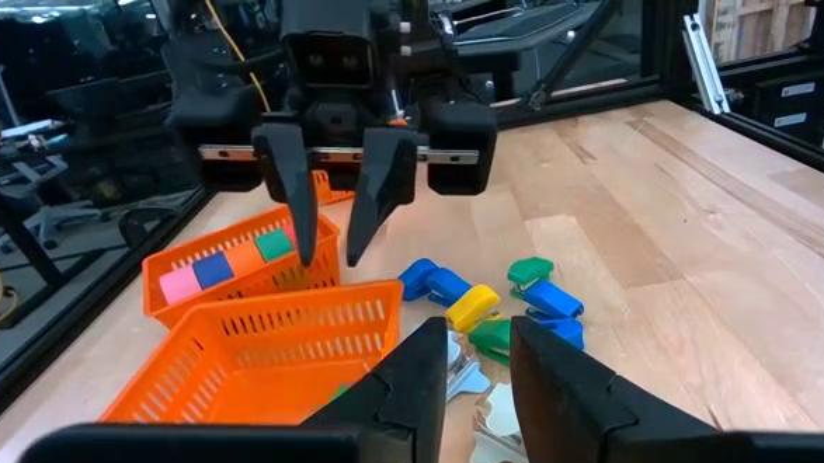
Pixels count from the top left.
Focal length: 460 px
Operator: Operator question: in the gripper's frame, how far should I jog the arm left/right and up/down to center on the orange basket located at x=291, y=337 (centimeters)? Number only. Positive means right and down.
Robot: (-11.1, 10.7)
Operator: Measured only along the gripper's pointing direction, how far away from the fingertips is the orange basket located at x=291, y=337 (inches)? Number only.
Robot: 7.2
